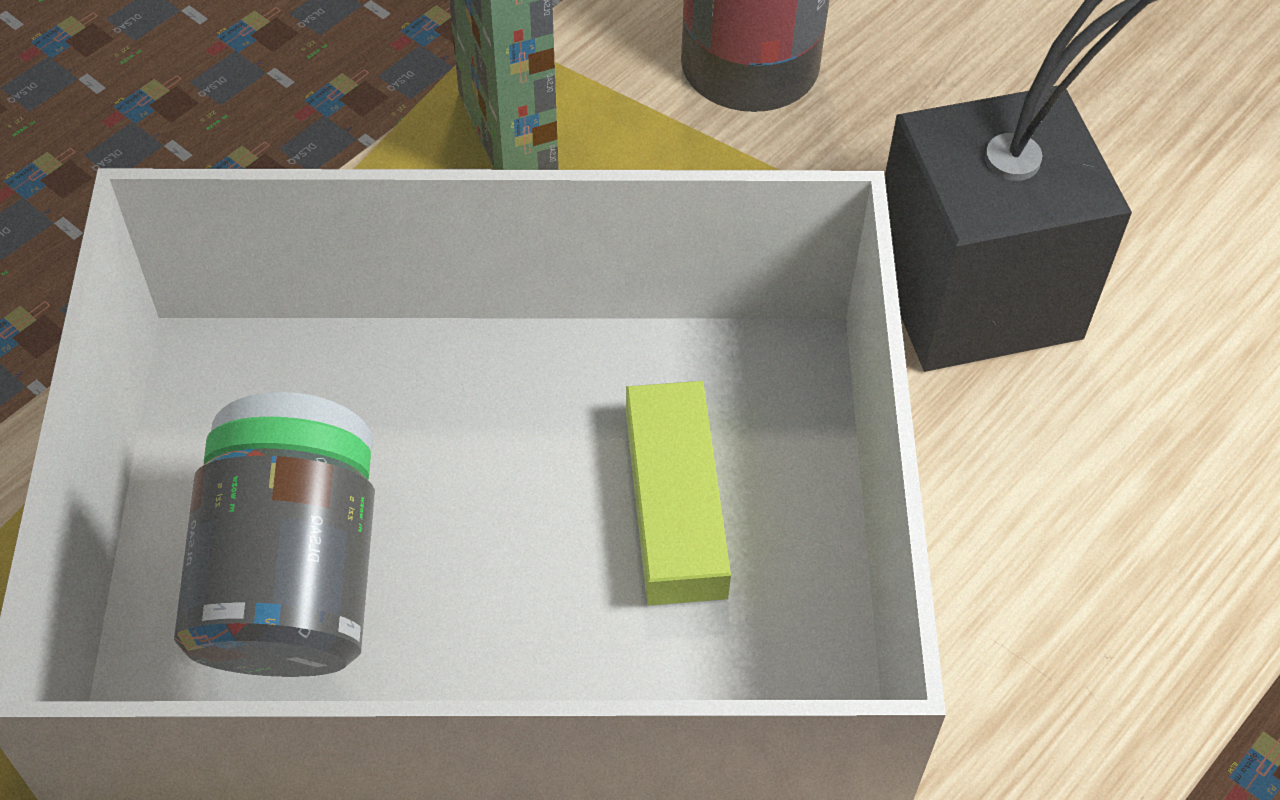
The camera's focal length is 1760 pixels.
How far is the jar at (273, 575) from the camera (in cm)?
78.8
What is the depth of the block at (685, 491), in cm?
91.2
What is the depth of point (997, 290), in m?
0.928
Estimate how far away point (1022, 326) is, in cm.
96.3
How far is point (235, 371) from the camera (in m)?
0.967
